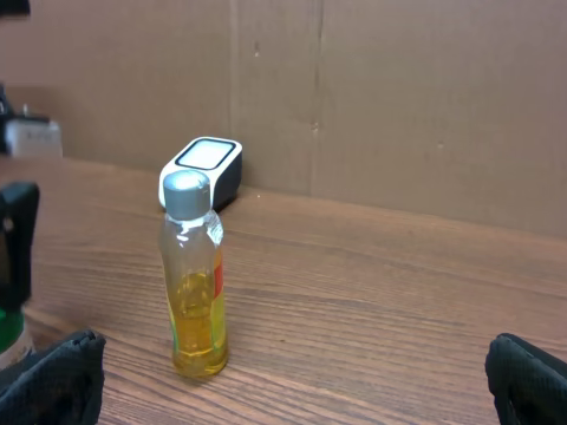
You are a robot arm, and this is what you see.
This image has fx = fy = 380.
Pushing the silver cap at (186, 183) leftward: does that bring it nearer the image centre?
A: no
B: yes
Answer: A
If the image centre were the origin and the x-axis pointed right, would the silver cap at (186, 183)'s x value be negative or positive?
A: positive
B: negative
Answer: B
